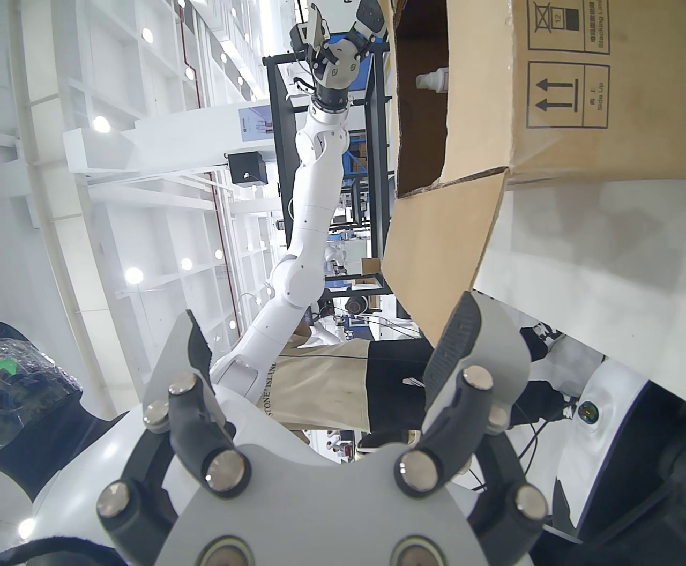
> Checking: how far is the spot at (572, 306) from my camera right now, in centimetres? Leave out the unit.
27.4
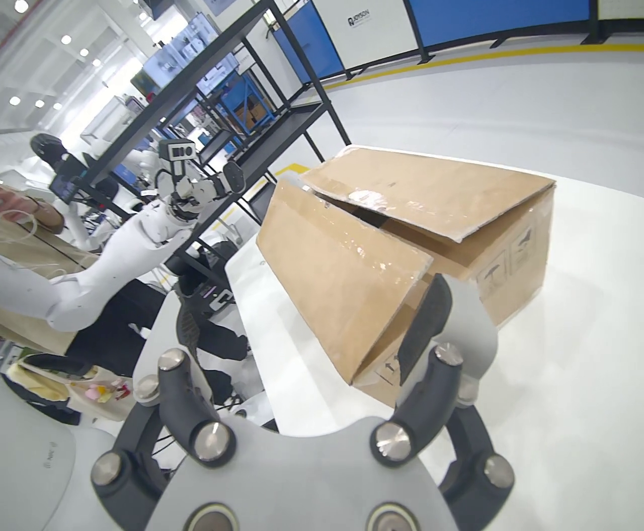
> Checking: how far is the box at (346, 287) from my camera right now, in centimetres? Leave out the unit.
21.8
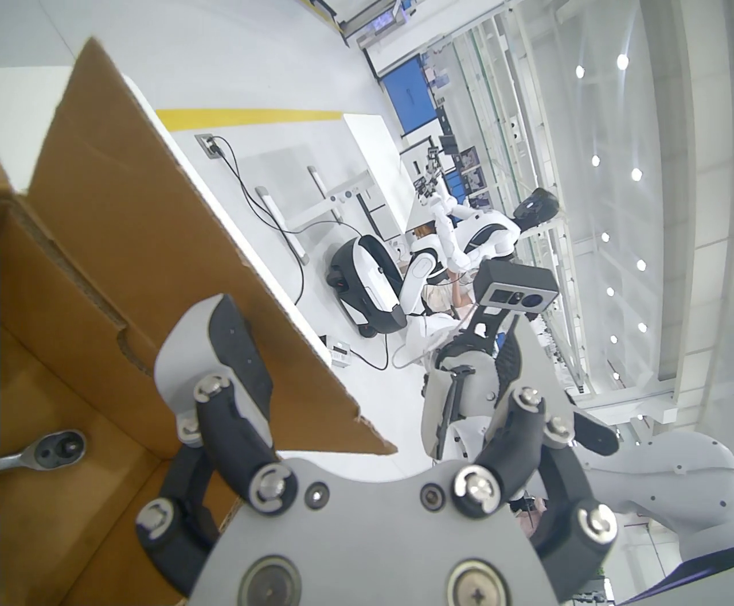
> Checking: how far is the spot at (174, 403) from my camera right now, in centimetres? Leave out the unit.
8.1
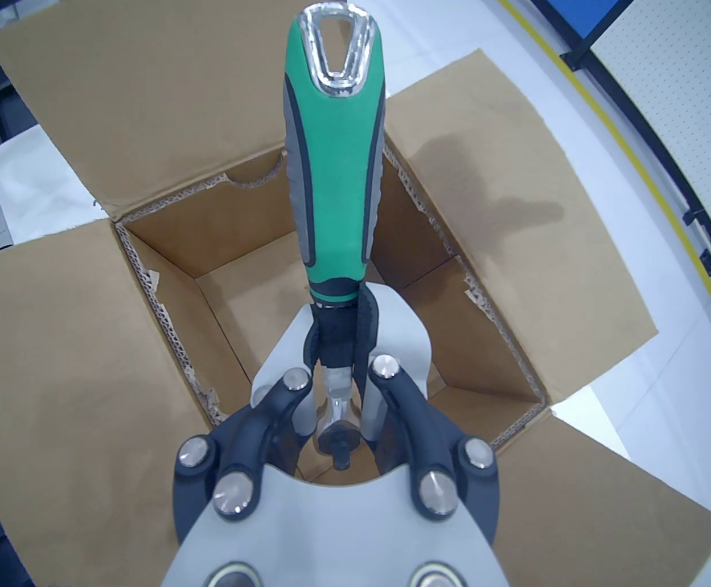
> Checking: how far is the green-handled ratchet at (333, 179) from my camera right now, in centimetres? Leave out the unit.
8.4
